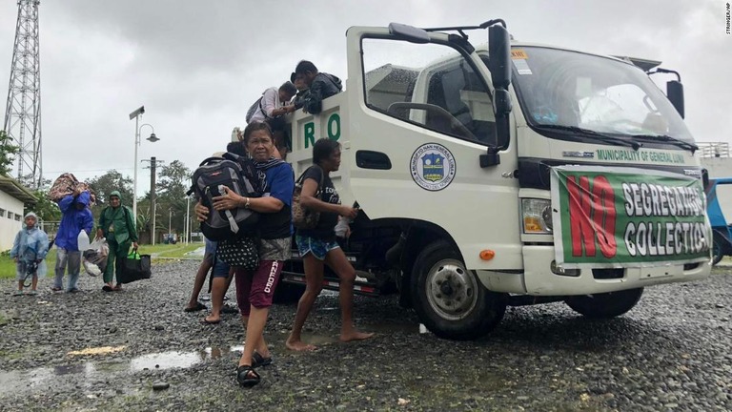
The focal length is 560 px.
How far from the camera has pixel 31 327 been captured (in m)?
5.73

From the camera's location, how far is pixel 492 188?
4148mm

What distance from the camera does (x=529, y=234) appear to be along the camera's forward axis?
398 cm

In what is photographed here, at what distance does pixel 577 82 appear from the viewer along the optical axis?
4.51 metres

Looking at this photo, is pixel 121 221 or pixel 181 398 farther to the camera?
pixel 121 221

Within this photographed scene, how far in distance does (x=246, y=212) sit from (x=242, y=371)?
39.6 inches

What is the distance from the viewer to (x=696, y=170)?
181 inches

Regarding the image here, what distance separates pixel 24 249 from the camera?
8.55 m

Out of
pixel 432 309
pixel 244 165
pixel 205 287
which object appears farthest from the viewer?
pixel 205 287

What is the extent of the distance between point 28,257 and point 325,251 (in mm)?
6461

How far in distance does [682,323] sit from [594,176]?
2.38 meters

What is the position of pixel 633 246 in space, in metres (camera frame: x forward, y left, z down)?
(4.04, -1.94, 0.29)

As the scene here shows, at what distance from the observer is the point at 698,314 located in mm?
5980

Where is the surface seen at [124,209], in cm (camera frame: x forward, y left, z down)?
(894, 389, 5)

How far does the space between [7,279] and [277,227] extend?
1098cm

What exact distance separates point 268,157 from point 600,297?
3534 millimetres

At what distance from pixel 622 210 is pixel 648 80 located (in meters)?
1.77

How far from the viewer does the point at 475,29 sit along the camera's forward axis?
14.5 ft

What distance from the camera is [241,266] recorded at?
367 cm

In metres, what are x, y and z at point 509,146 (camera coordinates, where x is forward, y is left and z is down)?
(4.12, -1.06, -0.44)

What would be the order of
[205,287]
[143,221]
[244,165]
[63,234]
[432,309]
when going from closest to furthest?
[244,165]
[432,309]
[63,234]
[205,287]
[143,221]

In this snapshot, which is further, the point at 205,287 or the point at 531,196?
the point at 205,287

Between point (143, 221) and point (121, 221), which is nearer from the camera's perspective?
point (121, 221)
